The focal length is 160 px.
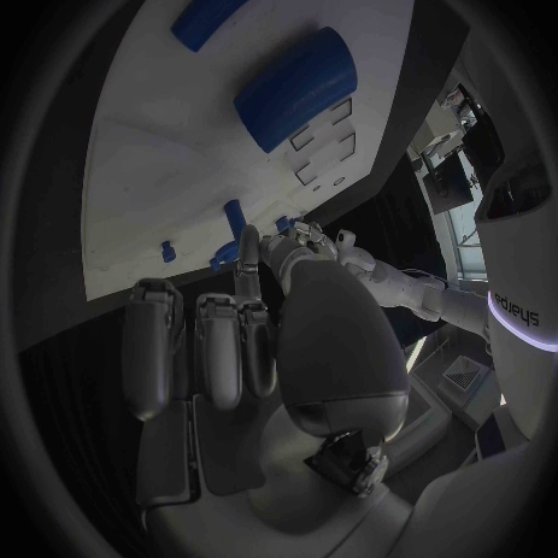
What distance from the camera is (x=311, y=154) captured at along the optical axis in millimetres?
133

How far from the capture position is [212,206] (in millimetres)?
137

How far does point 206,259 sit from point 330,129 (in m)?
0.275

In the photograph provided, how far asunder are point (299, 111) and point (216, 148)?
0.216 ft

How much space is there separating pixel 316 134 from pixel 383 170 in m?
0.343

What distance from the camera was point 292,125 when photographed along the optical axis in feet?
0.226

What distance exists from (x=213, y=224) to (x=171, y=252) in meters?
0.053

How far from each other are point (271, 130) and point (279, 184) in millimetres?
130

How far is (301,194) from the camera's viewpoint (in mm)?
248

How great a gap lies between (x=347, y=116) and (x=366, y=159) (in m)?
0.167

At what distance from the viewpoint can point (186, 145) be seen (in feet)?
0.260

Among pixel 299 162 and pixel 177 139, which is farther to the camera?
pixel 299 162

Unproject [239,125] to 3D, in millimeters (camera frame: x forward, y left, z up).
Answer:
(89, 26, 83)

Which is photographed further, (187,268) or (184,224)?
(187,268)

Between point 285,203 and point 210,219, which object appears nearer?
point 210,219

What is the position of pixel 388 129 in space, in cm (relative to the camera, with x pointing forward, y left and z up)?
(15.5, -14.9, 16.2)

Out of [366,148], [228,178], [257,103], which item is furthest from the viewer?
[366,148]

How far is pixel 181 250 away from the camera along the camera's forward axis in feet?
0.565

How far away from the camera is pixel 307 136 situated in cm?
11.2

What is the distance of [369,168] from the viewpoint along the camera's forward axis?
27.0 centimetres

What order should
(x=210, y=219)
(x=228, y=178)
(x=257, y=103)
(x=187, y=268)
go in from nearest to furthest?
(x=257, y=103)
(x=228, y=178)
(x=210, y=219)
(x=187, y=268)

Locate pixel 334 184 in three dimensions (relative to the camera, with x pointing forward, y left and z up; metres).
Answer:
(0.266, -0.101, 0.136)

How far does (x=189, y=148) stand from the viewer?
0.272 feet
